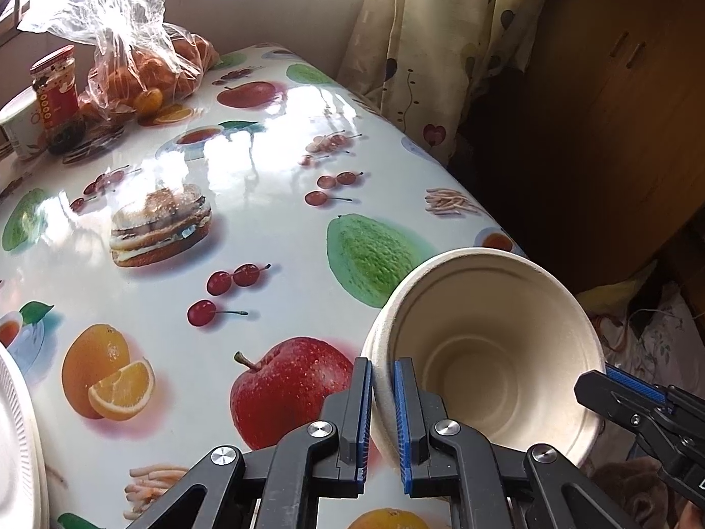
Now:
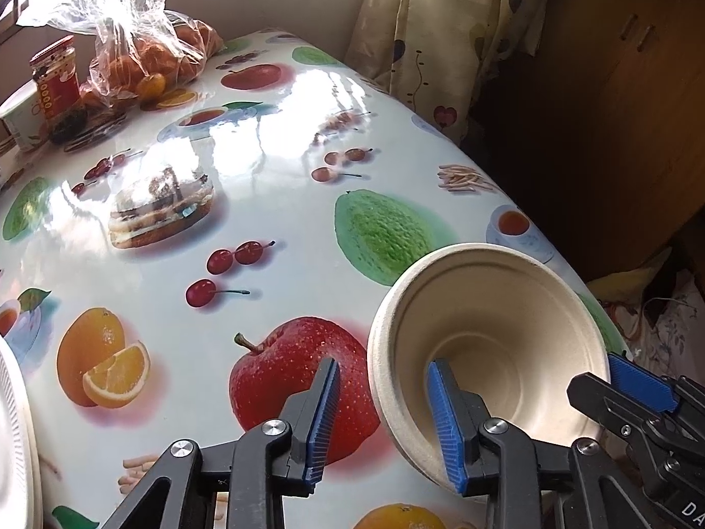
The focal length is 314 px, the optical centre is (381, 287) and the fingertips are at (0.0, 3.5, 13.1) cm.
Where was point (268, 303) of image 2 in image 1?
[265, 324]
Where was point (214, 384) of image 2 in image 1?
[216, 399]
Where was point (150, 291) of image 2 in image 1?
[152, 310]
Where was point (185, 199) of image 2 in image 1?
[183, 220]
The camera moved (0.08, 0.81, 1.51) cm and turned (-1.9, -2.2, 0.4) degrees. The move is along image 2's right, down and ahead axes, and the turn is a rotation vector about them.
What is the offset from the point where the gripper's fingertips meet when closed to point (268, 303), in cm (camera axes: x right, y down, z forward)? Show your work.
In image 1: (265, 324)
Lens distortion: too large to triangulate
Depth ≈ 18.2 cm
Right of the camera ≈ -6.9 cm
Down from the camera ≈ 0.9 cm
From the fingertips = (right, down, depth) - fingertips = (-6.9, 0.9, 18.2) - (0.0, 3.5, 13.1) = (-6.9, -2.6, 5.1) cm
Is that point where the fingertips would close? no
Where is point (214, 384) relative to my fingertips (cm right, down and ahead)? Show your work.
In image 1: (216, 399)
Lens distortion: too large to triangulate
Depth ≈ 14.9 cm
Right of the camera ≈ -9.2 cm
Down from the camera ≈ 5.3 cm
From the fingertips = (right, down, depth) - fingertips = (-9.2, 5.3, 14.9) - (0.0, 3.5, 13.1) = (-9.2, 1.8, 1.8) cm
Is that point where the fingertips would close? no
